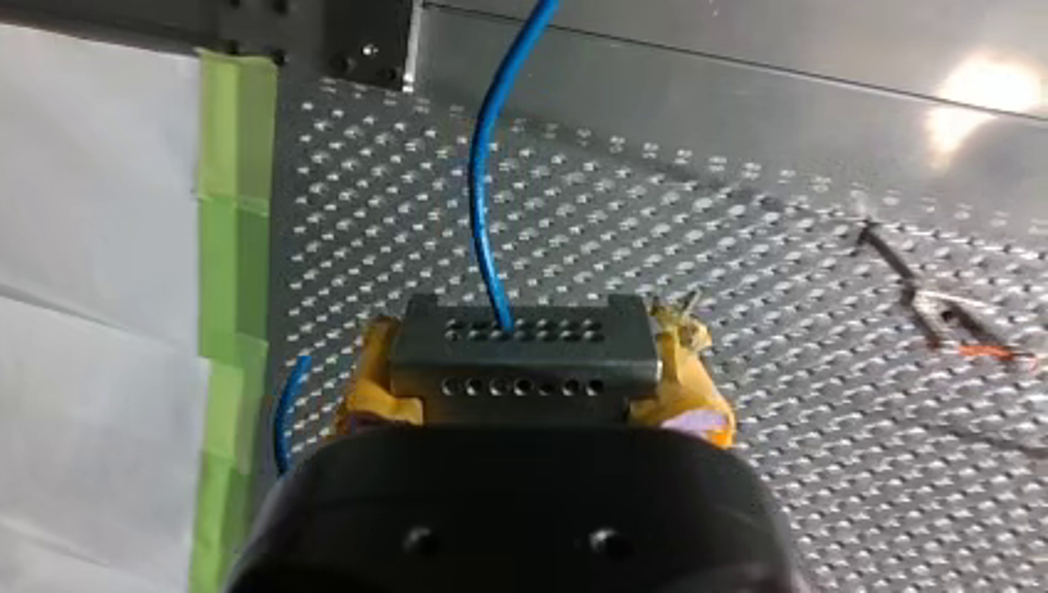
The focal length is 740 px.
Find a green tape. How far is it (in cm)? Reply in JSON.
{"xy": [231, 186], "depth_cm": 48.5}
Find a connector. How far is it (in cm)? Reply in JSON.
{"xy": [525, 354], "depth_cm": 12.0}
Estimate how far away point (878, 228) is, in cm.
43.0
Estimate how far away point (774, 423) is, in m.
0.488
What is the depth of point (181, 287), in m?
0.520
